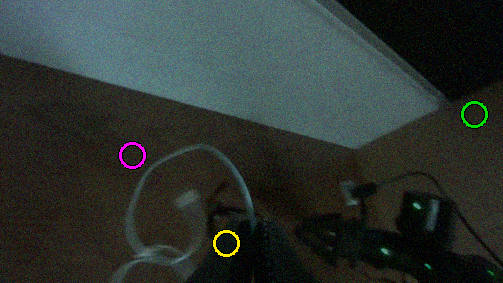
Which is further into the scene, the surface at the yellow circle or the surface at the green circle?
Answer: The surface at the green circle is further away.
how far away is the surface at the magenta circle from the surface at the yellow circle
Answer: Approximately 0.484 m.
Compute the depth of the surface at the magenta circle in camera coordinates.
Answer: Around 0.498 m.
